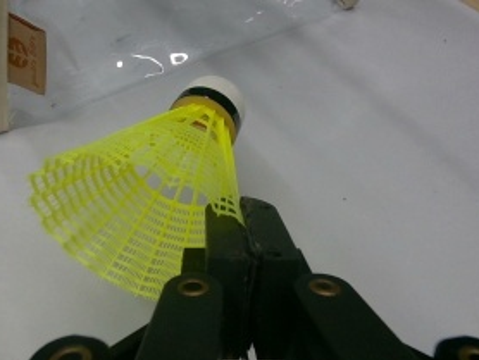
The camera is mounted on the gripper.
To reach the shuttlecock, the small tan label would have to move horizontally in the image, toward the right.
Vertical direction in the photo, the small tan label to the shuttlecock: down.
